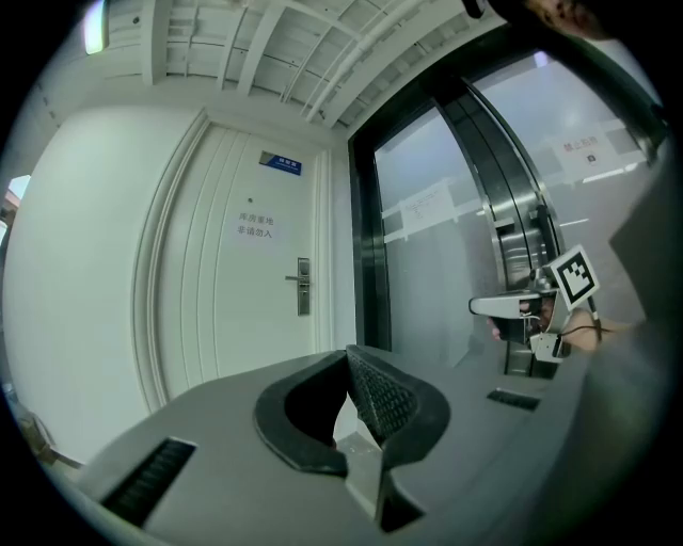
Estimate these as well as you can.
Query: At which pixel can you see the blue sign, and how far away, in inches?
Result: (281, 162), 38 inches
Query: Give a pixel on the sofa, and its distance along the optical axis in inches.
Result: I don't see any sofa in this image.
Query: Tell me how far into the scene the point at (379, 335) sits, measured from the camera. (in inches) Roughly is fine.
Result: around 41 inches
